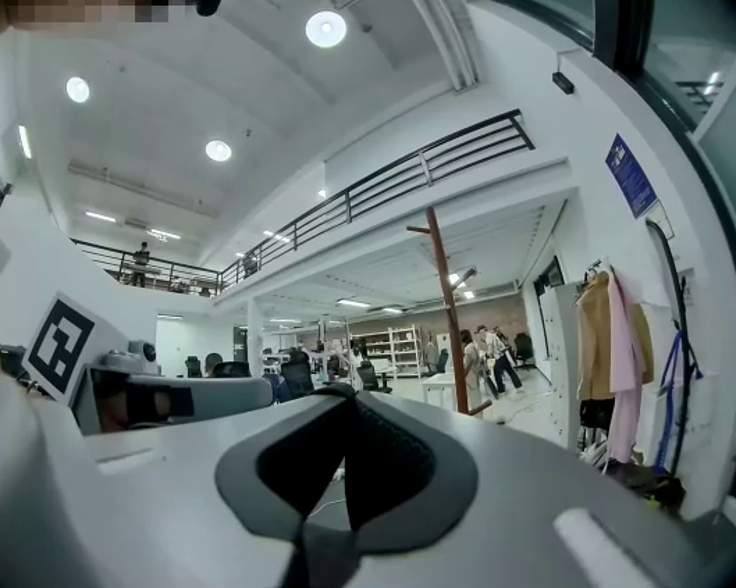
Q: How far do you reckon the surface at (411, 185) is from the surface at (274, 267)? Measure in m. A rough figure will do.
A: About 2.8 metres.
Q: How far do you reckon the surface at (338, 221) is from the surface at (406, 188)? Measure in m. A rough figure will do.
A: About 1.2 metres.
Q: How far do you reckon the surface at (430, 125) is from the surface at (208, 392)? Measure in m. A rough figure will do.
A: About 3.8 metres.
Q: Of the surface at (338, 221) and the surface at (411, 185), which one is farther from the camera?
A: The surface at (338, 221).
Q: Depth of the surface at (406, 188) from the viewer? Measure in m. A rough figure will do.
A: About 2.7 metres.
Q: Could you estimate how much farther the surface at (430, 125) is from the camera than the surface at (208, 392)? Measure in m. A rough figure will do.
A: About 2.5 metres.
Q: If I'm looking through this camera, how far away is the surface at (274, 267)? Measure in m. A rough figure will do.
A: About 3.8 metres.
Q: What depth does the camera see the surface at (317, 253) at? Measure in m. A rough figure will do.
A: About 3.2 metres.
